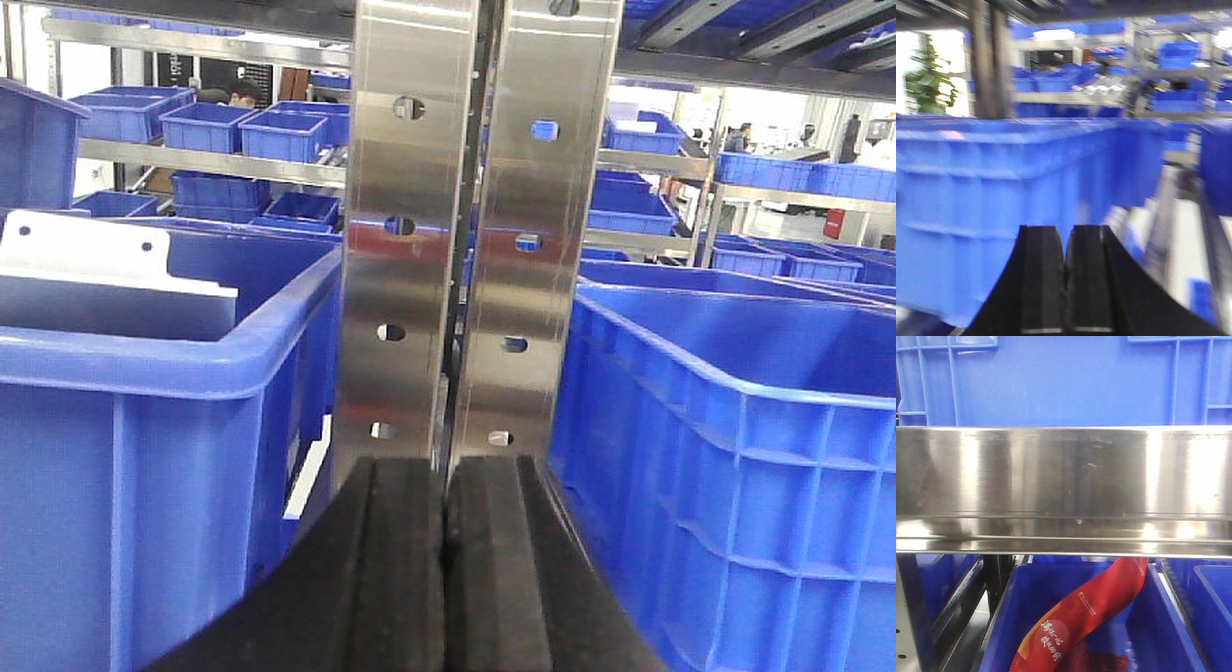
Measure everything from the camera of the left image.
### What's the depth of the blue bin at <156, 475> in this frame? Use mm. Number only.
240

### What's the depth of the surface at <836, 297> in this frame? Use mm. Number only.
699

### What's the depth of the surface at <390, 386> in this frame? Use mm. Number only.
319

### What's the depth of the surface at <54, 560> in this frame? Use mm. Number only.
246

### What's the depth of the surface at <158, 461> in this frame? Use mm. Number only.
238

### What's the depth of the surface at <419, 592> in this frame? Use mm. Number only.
80

